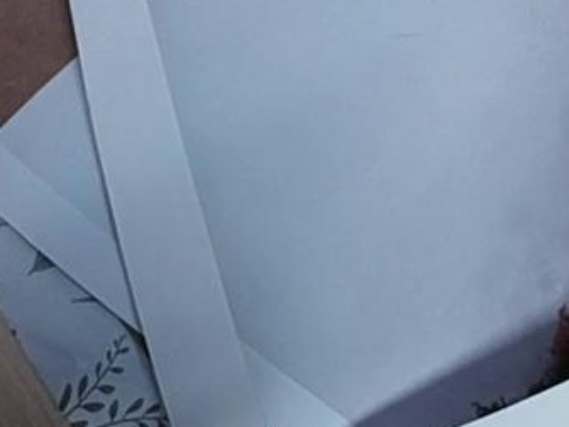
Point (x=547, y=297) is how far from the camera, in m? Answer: Depth: 0.206 m.
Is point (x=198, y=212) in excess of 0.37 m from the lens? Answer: No.
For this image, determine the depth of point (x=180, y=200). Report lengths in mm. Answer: I'd estimate 173 mm.
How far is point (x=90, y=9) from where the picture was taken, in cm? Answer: 18.4 cm or so.
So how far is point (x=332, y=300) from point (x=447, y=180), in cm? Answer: Around 6.6 cm.
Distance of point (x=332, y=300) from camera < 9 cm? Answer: No.
